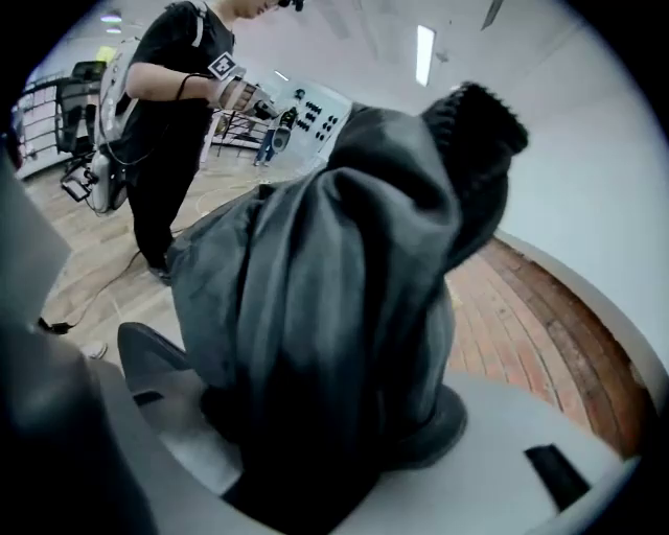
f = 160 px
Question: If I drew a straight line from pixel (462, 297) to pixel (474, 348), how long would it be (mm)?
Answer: About 311 millimeters.

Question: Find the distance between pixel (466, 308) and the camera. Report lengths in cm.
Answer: About 59.2 centimeters.

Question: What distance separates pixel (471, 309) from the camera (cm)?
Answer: About 56.0 centimeters.

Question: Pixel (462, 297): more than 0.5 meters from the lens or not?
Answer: Yes.

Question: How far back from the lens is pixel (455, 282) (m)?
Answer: About 0.792 meters.

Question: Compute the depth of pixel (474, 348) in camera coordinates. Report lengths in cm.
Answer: About 42.8 centimeters.

